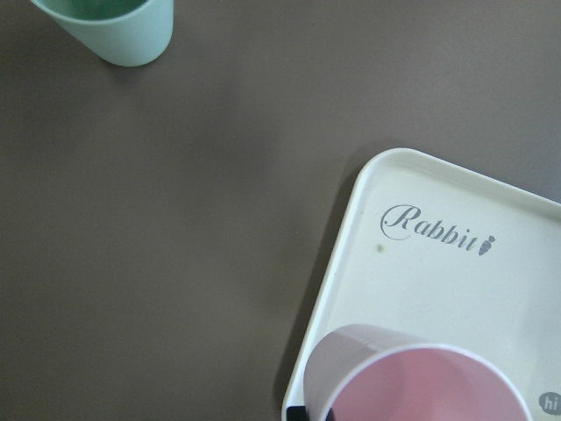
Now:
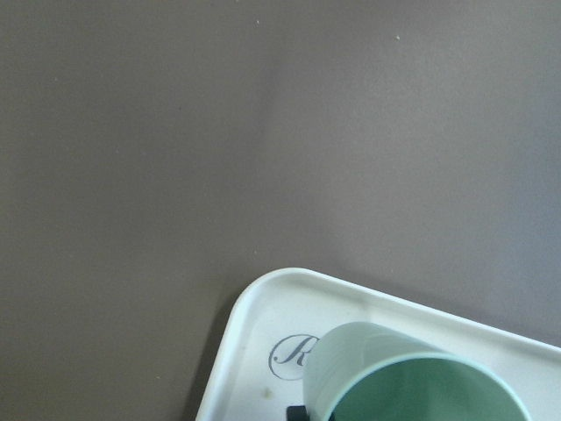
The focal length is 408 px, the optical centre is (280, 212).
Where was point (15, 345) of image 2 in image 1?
[194, 203]
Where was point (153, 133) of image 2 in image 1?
[291, 45]
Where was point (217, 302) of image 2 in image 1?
[341, 177]
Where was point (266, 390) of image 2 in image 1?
[379, 246]
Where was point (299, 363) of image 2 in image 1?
[403, 227]
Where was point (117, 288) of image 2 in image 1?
[266, 164]
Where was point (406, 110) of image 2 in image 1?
[486, 30]
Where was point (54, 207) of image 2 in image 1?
[220, 100]
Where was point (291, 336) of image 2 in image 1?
[397, 206]
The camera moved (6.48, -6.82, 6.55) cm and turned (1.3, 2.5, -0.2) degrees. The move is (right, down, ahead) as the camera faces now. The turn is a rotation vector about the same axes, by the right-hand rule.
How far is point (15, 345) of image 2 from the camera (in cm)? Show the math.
Match in image 1: (194, 203)
Lens distortion: small
With the camera's turn undone = (194, 203) rotated by (-1.3, -2.5, 0.2) degrees = (175, 212)
Parallax in x = 175 - 15 = 160 px
Pixels from centre = 175 - 280 = -105 px
Depth = (focal length * move right - pixels from centre * move ahead) / parallax = (408 * 6.48 - (-105) * 6.55) / 160 = (2643.84 - (-687.75)) / 160 = 3331.59 / 160 = 20.8 cm
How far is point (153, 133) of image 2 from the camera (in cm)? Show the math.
Match in image 1: (291, 45)
Lens distortion: small
With the camera's turn undone = (291, 45) rotated by (-1.3, -2.5, 0.2) degrees = (274, 56)
Parallax in x = 274 - 153 = 121 px
Pixels from centre = 274 - 280 = -6 px
Depth = (focal length * move right - pixels from centre * move ahead) / parallax = (408 * 6.48 - (-6) * 6.55) / 121 = (2643.84 - (-39.3)) / 121 = 2683.14 / 121 = 22.2 cm
